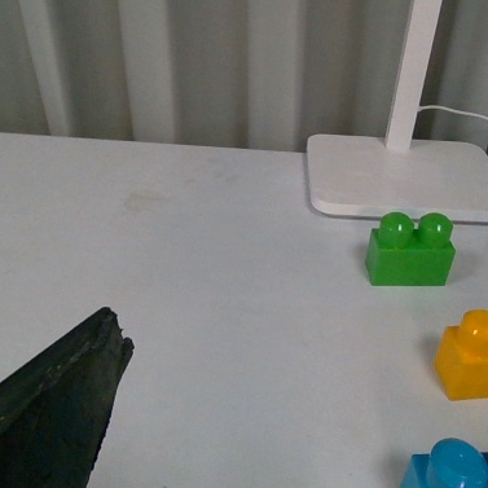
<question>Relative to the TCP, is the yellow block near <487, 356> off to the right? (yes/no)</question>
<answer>Yes</answer>
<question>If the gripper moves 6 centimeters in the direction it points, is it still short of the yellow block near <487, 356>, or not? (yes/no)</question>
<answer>Yes</answer>
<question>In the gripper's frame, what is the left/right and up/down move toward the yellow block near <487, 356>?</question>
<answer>11.8 centimeters right; 16.1 centimeters down</answer>
